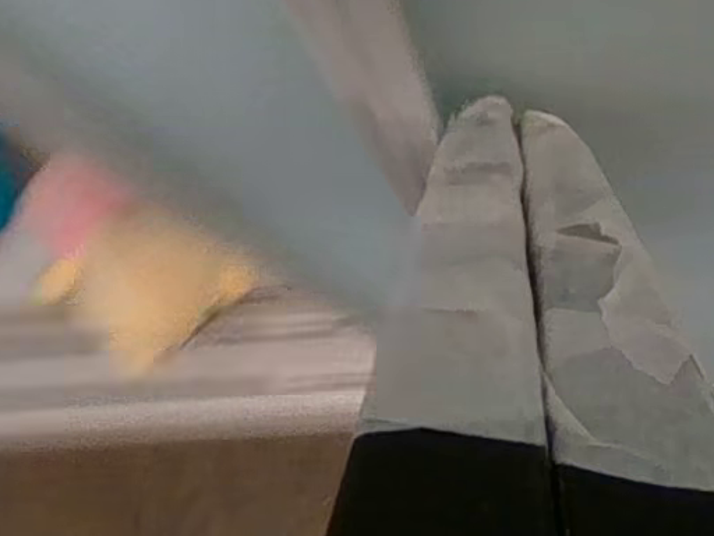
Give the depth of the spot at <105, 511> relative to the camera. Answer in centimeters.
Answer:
81.3 centimeters
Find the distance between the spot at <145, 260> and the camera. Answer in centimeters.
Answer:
67.3 centimeters
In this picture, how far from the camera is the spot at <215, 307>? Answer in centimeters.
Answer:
68.1 centimeters
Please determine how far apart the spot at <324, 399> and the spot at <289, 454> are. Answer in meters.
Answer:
0.100 meters
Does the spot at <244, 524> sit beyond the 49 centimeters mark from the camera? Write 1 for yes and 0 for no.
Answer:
1
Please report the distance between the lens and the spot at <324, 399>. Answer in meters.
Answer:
0.722 meters
